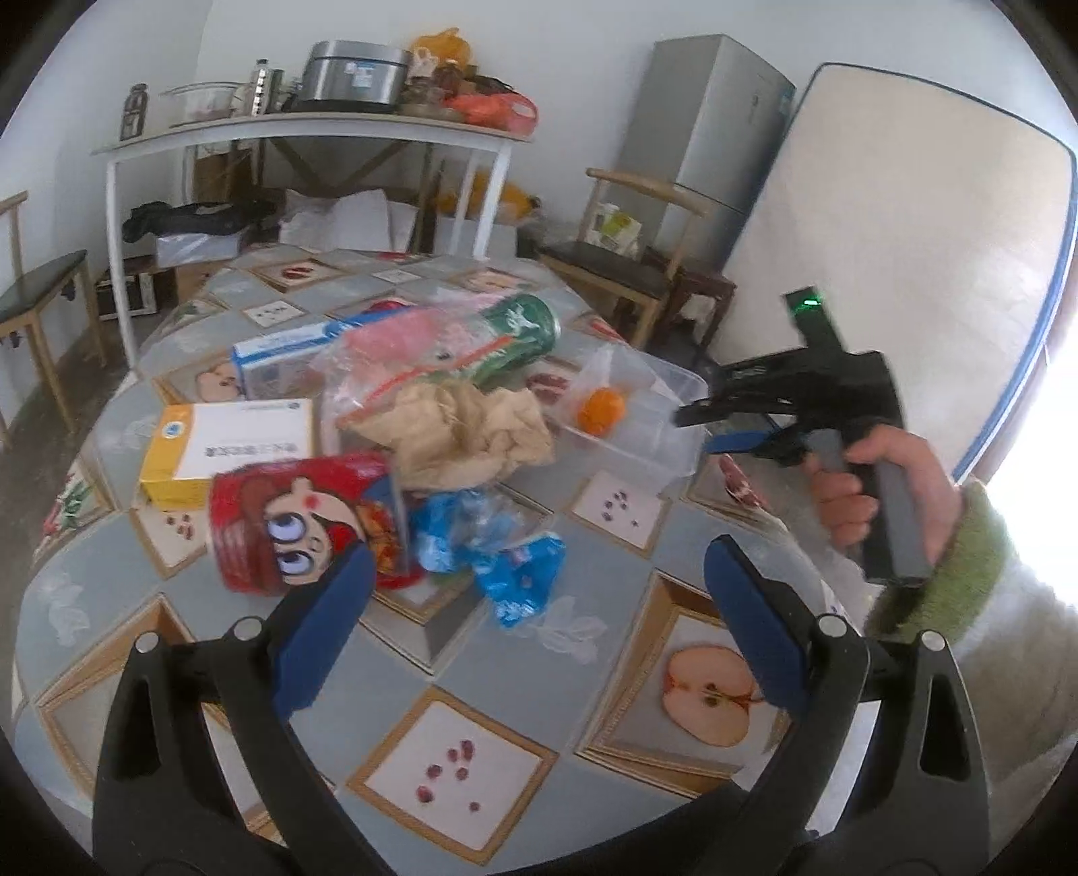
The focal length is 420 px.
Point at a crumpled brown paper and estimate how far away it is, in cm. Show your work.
Position in the image: (465, 432)
Edge pixels: (383, 448), (541, 410)
Size in the image = √((541 - 383)² + (448 - 410)²) = 163 px
True size ≈ 9.9 cm
Distance = focal length · true size / size in the image = 420 · 9.9 / 163 = 25.5 cm
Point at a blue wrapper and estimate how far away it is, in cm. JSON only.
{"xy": [499, 560], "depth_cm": 20.9}
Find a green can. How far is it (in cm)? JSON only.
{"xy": [526, 331], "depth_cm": 36.1}
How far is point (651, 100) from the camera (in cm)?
165.3
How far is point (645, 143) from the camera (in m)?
1.767
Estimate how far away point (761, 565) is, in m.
0.267
